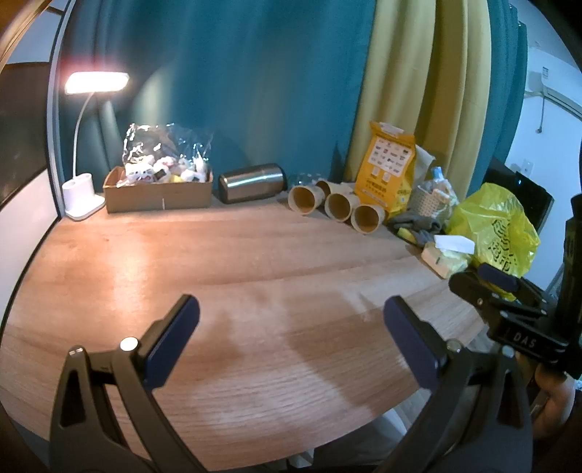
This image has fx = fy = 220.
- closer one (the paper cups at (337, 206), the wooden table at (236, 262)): the wooden table
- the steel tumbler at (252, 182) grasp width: 3 inches
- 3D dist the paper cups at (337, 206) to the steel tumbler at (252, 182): 9 inches
